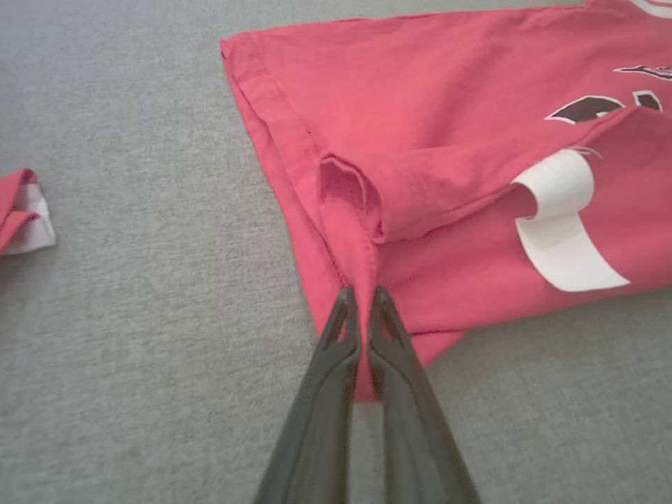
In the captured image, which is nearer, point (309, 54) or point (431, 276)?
point (431, 276)

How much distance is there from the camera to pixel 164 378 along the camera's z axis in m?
0.114

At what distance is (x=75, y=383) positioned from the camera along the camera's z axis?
0.113 m

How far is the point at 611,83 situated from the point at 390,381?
0.228m

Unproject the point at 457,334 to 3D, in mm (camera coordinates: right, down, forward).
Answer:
(42, 29, 114)

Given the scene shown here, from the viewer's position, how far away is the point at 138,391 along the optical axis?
112 millimetres

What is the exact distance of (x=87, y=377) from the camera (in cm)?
11.4

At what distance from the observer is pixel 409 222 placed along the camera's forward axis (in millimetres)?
104

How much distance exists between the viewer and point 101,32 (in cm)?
22.3

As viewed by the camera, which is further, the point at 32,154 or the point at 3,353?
the point at 32,154

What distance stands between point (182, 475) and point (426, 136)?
0.528 ft

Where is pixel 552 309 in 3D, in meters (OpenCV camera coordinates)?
(0.079, 0.021, 0.117)

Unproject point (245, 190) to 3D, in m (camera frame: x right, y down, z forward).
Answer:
(-0.038, -0.026, 0.150)

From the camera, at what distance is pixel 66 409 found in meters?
0.109

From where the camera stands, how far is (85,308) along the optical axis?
0.125 meters

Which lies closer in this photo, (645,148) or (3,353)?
(3,353)

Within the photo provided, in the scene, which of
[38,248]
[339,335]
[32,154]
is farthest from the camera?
[32,154]

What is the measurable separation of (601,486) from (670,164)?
5.68 inches

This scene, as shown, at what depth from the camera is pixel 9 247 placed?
0.132 metres

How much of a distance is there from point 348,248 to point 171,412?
77mm

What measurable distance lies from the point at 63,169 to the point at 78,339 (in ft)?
0.269

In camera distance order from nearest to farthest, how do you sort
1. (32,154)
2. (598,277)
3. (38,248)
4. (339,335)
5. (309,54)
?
1. (339,335)
2. (598,277)
3. (38,248)
4. (32,154)
5. (309,54)

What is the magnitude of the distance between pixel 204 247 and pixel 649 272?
17.2cm
